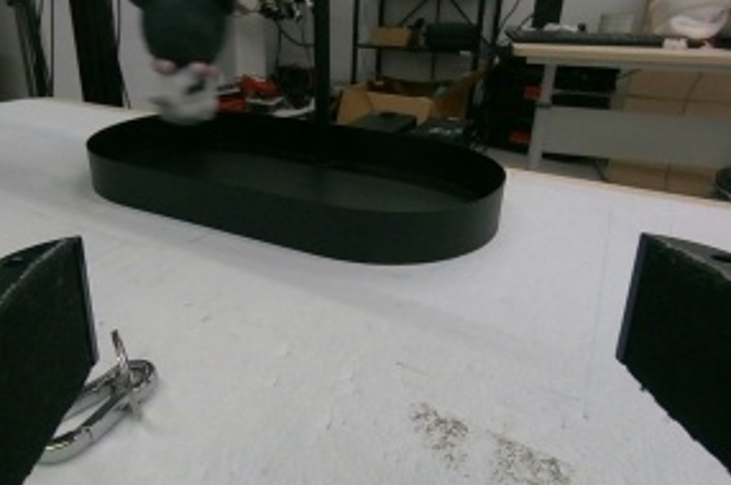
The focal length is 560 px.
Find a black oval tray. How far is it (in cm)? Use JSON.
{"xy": [392, 215], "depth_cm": 27.7}
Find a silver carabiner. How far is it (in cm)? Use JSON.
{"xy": [113, 394], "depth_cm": 19.2}
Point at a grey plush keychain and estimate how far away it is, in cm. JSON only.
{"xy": [185, 6], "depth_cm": 40.0}
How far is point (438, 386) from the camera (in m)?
0.202
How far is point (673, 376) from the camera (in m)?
0.079
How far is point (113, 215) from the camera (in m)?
0.348
